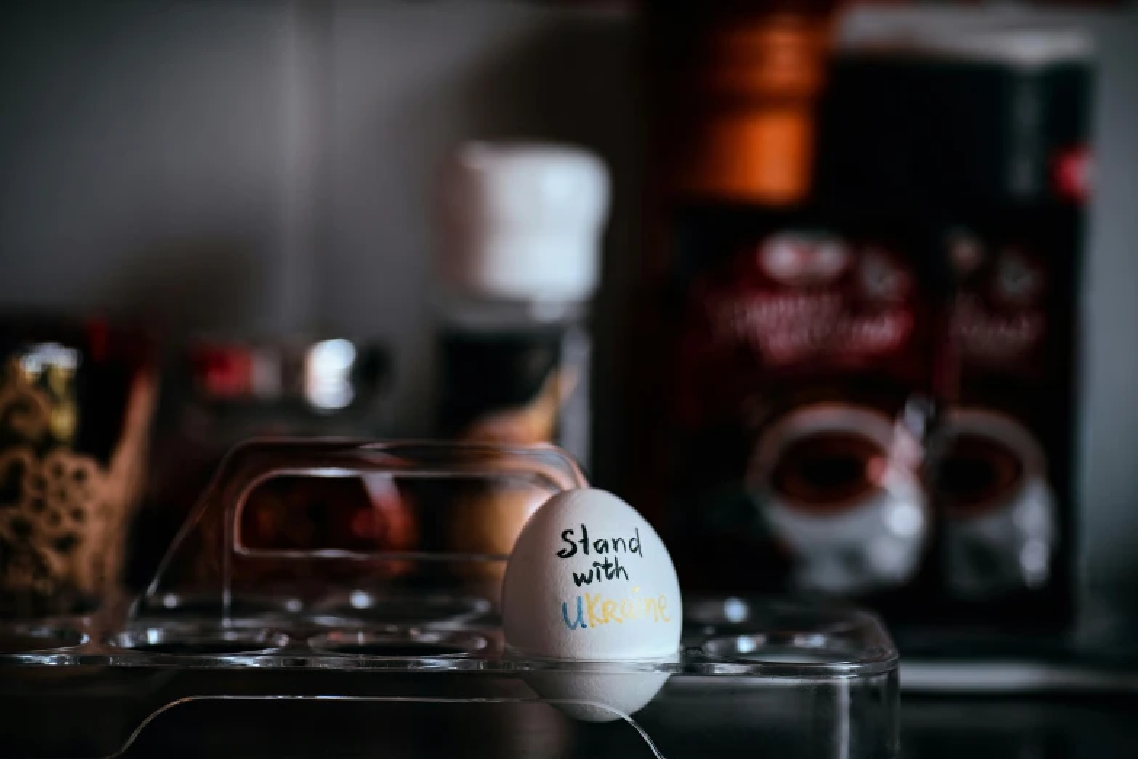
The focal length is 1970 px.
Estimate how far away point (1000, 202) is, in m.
0.630
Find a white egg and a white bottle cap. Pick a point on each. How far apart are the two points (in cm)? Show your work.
White egg: at (592, 602), depth: about 44.8 cm
White bottle cap: at (523, 221), depth: about 61.4 cm
Gap in the image plane: about 10.2 cm
Depth gap = 61.4 - 44.8 = 16.6 cm
Distance = sqrt(gap in the image plane^2 + depth gap^2) = sqrt(10.2^2 + 16.6^2) = 19.5 cm
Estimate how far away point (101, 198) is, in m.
0.720
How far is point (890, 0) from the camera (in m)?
0.707
